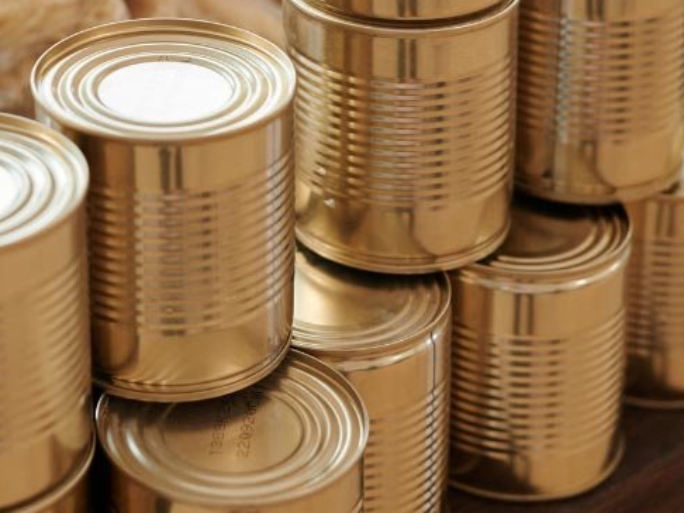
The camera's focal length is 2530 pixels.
range to the gold-colored can at (x=180, y=202) - 0.686 m.
sensor-to-point at (x=33, y=167) distance - 0.685 m.
lens-to-point at (x=113, y=343) distance - 0.709 m.
